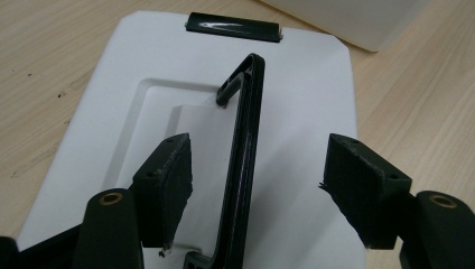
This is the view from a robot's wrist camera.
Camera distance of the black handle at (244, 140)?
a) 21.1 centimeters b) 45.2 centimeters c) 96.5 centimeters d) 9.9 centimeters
d
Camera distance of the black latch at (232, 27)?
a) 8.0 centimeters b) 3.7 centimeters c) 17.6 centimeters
c
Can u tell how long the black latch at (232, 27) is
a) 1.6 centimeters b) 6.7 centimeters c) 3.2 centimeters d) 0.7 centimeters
b
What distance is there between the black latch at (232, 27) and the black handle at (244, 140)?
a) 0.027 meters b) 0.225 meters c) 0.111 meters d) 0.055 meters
c
